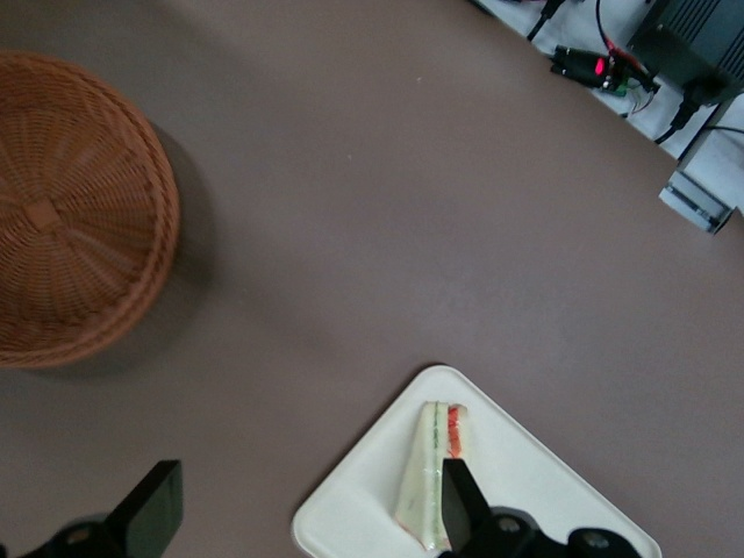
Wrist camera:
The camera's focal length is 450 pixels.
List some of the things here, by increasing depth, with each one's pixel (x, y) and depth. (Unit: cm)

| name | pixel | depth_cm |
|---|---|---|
| brown wicker basket | [90, 212] | 45.1 |
| wrapped sandwich | [442, 431] | 49.9 |
| white tray | [350, 514] | 50.1 |

